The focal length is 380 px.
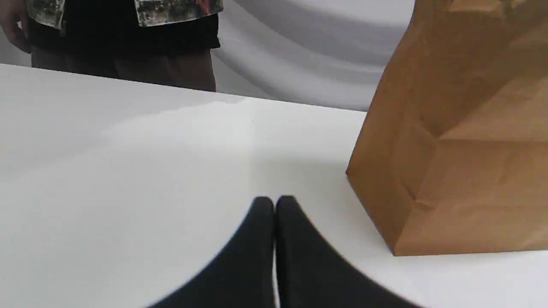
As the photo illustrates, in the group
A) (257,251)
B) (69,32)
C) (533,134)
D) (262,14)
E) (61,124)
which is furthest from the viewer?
(262,14)

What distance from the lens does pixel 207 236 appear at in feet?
1.266

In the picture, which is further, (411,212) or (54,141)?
(54,141)

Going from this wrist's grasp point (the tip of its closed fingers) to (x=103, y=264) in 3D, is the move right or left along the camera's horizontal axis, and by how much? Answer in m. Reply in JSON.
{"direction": "left", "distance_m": 0.147}

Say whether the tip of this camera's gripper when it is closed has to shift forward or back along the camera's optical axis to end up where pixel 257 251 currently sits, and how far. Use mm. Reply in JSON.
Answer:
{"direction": "back", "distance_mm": 39}

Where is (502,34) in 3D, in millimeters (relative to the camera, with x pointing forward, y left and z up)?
(294, -177, 74)

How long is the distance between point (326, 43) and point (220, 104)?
0.731 metres

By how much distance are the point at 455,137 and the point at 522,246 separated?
19.5cm

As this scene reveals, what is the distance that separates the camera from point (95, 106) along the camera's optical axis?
1.928 feet

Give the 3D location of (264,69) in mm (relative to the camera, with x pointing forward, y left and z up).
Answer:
(1354, 18, 217)

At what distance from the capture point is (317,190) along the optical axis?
48.2 centimetres

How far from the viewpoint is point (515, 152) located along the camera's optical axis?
14.13 inches

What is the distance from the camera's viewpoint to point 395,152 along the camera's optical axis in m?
0.407

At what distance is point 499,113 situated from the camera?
32.4 cm

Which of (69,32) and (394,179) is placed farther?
(69,32)

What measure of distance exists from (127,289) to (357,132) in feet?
1.413

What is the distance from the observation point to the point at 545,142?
0.360 metres

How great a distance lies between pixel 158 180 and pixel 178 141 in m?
0.092

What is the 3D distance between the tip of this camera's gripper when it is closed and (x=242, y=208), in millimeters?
317

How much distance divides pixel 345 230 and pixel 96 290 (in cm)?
25.1

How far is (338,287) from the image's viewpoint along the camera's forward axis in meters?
0.067

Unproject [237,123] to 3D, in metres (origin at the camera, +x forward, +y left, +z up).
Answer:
(0.608, 0.051, 0.013)

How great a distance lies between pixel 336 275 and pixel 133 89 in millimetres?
646

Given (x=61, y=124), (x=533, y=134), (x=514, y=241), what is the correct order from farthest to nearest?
(x=61, y=124) → (x=514, y=241) → (x=533, y=134)

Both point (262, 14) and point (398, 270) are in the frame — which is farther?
point (262, 14)

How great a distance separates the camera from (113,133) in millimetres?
529

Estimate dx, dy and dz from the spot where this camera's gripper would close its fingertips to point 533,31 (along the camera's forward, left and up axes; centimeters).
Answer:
(16.1, -19.0, 10.2)
